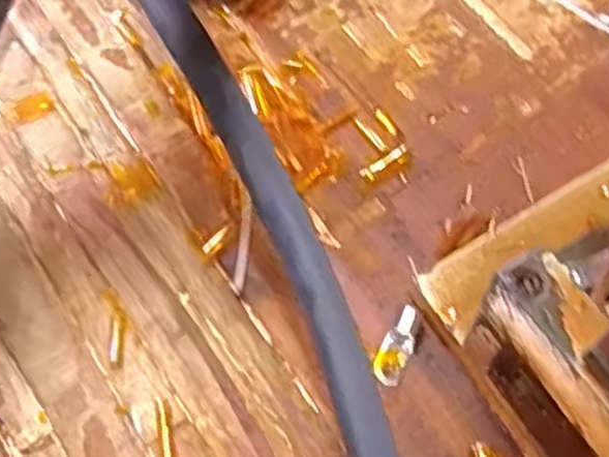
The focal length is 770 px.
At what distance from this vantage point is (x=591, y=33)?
392 millimetres

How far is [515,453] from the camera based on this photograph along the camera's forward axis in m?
0.30

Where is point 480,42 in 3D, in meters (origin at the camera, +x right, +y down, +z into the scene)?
(0.090, -0.095, 0.391)

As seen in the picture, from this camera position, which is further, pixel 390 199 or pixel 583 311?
pixel 390 199

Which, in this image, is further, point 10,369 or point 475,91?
point 475,91

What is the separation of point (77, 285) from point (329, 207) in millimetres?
116

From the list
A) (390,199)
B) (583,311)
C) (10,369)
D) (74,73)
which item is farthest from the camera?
(74,73)

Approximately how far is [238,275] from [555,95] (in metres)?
0.18

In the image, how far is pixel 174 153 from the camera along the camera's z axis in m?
0.36

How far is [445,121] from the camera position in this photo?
369 mm

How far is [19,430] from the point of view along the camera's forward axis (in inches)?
11.88

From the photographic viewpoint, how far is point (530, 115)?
0.37 metres

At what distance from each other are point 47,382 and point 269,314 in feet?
0.31

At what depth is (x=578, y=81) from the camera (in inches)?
14.98

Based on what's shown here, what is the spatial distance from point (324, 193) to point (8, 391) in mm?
157

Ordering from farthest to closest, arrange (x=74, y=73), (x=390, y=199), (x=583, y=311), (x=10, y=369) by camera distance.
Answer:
(x=74, y=73), (x=390, y=199), (x=10, y=369), (x=583, y=311)

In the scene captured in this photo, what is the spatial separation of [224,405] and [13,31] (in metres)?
0.22

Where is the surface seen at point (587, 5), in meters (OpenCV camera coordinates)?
(0.148, -0.116, 0.401)

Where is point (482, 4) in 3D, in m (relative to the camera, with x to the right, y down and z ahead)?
(0.093, -0.117, 0.402)

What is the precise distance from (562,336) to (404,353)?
92mm

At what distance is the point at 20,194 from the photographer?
0.35 m

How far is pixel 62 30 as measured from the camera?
1.296ft

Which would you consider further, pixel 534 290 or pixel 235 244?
pixel 235 244
